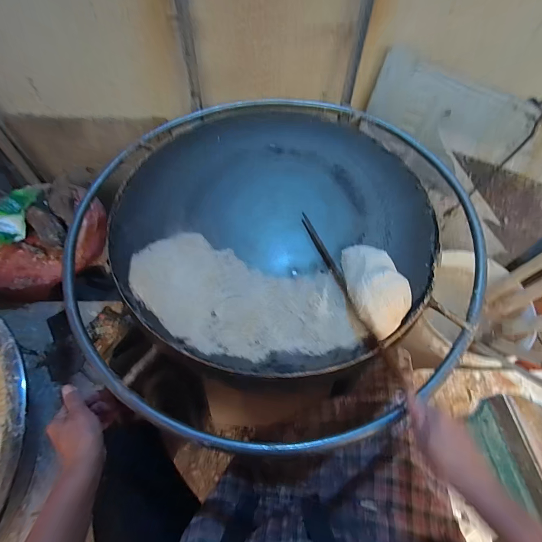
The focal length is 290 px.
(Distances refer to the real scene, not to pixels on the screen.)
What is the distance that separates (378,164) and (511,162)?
379mm

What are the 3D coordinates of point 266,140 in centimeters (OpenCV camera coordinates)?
(-1.0, -30.6, 68.8)

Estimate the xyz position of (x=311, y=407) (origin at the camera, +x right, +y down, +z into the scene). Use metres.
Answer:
(0.081, 0.274, 0.586)

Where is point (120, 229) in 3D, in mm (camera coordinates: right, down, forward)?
(-284, -78, 553)

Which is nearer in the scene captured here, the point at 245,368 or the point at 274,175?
the point at 245,368

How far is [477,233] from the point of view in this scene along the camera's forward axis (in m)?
0.592

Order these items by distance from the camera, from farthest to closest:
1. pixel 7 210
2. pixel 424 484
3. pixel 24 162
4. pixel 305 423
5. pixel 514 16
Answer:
pixel 24 162
pixel 514 16
pixel 7 210
pixel 305 423
pixel 424 484

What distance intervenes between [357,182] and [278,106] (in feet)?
1.173

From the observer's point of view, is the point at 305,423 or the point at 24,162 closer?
the point at 305,423

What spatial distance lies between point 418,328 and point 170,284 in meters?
0.558

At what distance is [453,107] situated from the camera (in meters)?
0.770

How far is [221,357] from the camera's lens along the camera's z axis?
44.7 cm

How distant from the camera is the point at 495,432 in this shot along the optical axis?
0.565 metres

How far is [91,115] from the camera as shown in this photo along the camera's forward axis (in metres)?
0.923

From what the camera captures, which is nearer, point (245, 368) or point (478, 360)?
point (245, 368)

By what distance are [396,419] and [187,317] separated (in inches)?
13.90

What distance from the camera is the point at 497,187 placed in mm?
788

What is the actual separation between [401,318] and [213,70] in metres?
0.803

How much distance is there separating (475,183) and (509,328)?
0.397 metres

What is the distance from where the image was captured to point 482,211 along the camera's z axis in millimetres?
838

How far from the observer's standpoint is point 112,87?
87.7 centimetres

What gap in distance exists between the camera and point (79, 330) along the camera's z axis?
1.576 feet

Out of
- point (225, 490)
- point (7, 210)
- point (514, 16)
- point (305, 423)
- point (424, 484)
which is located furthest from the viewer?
point (514, 16)
